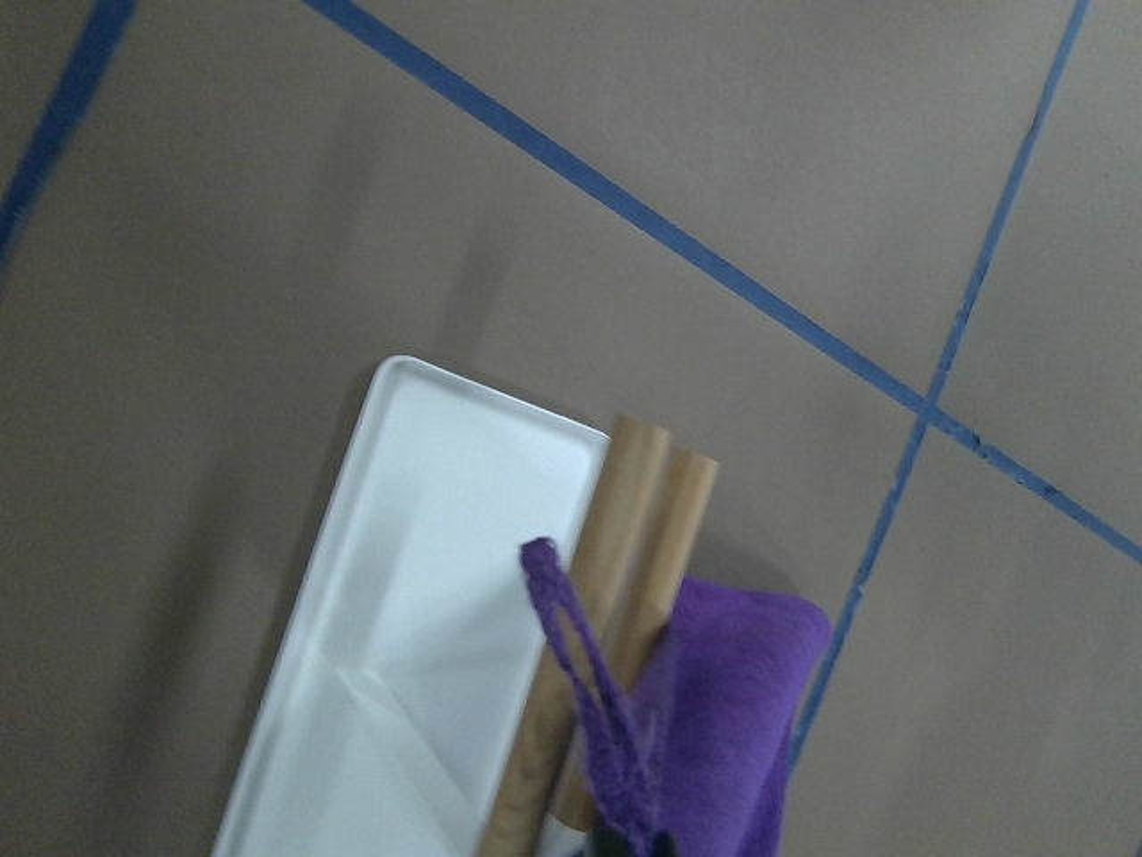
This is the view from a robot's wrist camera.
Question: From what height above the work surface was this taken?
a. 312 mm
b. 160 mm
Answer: a

